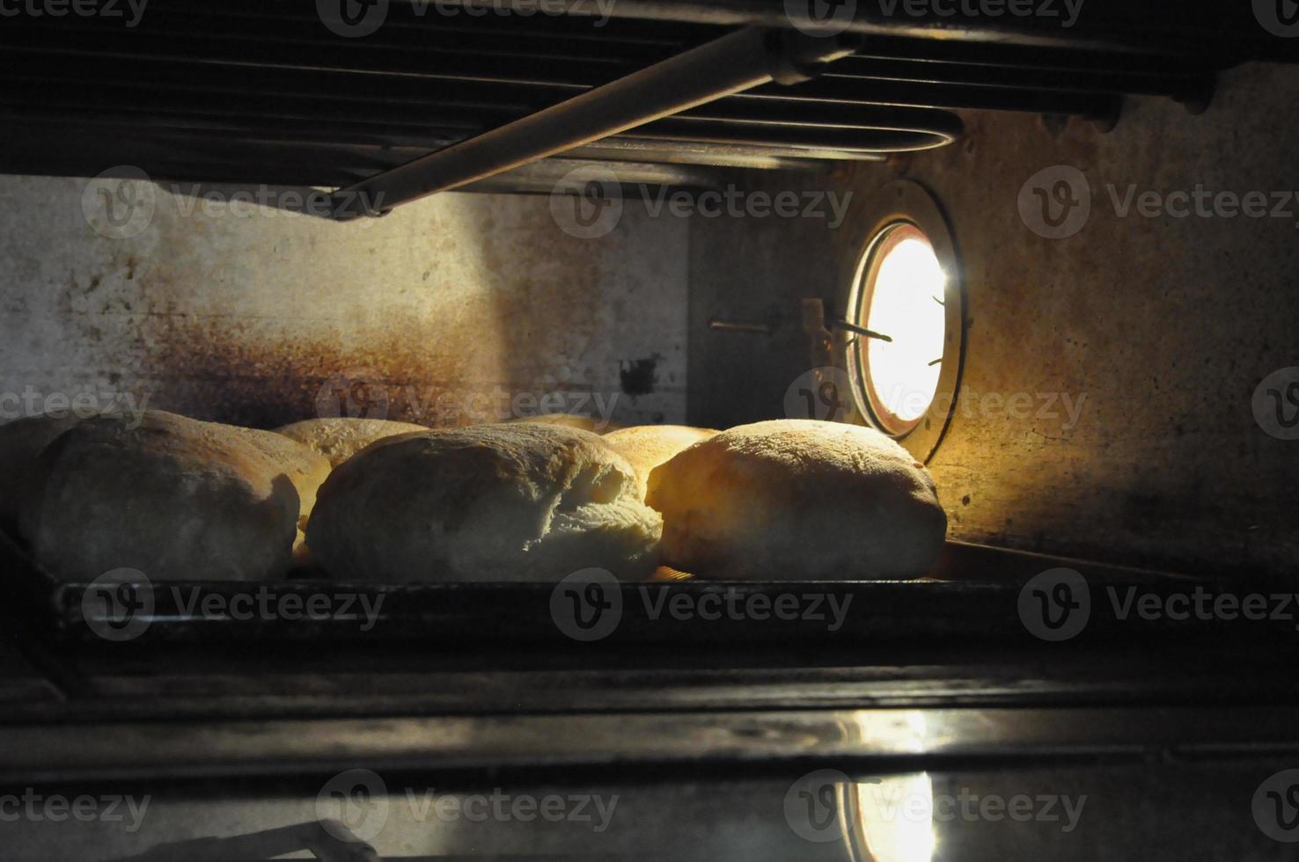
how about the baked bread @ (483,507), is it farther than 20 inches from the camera yes
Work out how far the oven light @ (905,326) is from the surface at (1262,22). 17.5 inches
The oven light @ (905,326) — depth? 53.3 inches
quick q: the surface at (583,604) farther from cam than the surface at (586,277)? no
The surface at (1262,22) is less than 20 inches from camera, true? no
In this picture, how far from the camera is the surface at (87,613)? 33.0 inches
